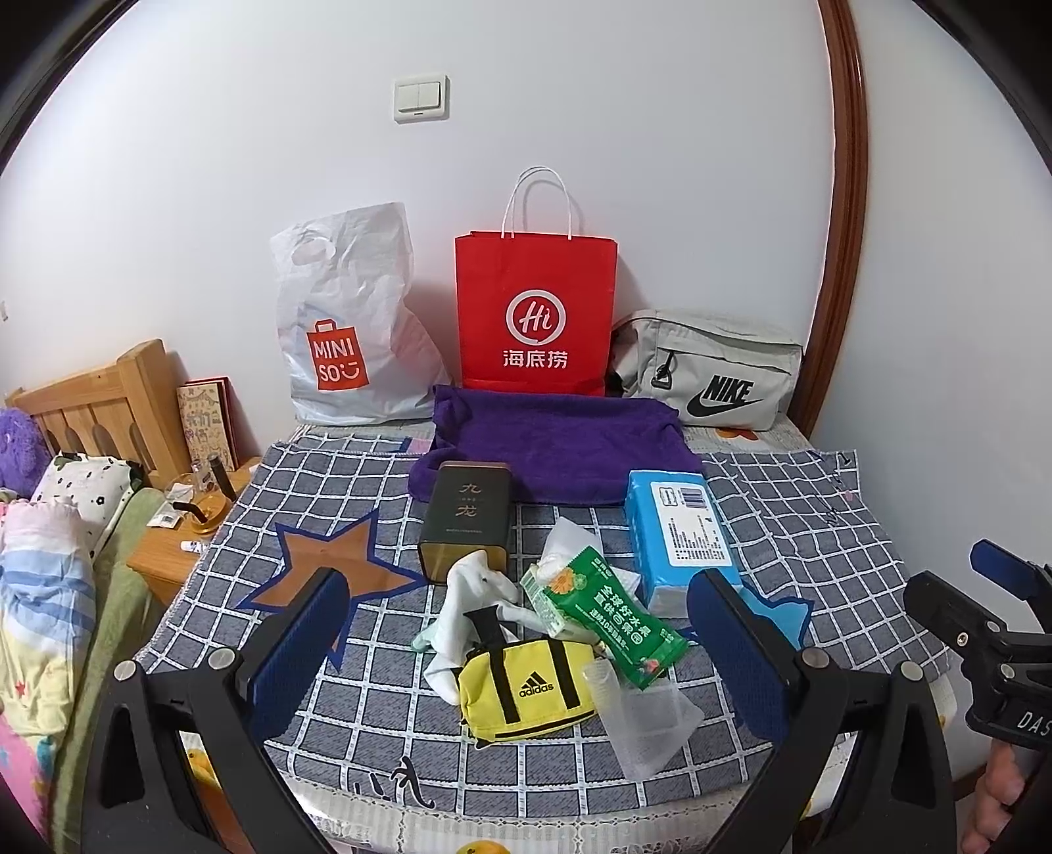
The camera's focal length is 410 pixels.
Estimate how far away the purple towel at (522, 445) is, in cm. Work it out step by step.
Physical span ≈ 34.6 cm
Endpoints: (431, 443), (691, 450)
Span in the image = √((691 − 431)² + (450 − 443)²) = 260 px
Depth = focal length × physical span / span in the image = 410 × 34.6 / 260 = 54.6 cm
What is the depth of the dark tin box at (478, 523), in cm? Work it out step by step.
Physical span ≈ 8.0 cm
Endpoints: (423, 522), (510, 525)
Span in the image = √((510 − 423)² + (525 − 522)²) = 87 px
Depth = focal length × physical span / span in the image = 410 × 8.0 / 87 = 37.7 cm
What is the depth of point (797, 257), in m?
0.586
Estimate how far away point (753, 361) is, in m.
0.582
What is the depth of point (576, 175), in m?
0.534
